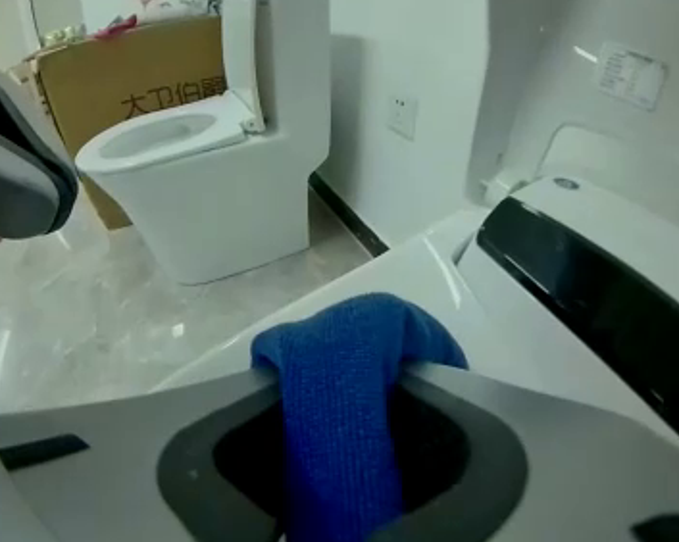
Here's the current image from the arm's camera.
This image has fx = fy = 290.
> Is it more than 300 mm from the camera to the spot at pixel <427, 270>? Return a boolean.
false
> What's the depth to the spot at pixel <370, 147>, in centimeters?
68.0
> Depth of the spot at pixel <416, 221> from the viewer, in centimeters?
63.8
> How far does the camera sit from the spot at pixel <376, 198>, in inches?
29.6
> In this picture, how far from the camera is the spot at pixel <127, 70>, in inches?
24.7
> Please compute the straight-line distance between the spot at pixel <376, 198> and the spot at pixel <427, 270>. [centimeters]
58.1
